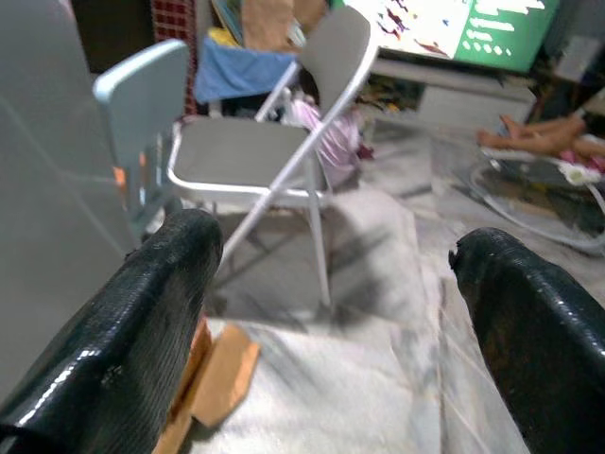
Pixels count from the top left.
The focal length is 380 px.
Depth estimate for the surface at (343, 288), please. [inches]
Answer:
42.9 inches
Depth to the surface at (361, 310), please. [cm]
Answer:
103.8 centimeters
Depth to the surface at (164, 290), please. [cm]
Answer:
6.9 centimeters
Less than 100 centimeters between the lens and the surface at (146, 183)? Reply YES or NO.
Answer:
YES
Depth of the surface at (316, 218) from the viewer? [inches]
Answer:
33.2 inches
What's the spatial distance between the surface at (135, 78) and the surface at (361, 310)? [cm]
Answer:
76.8 centimeters
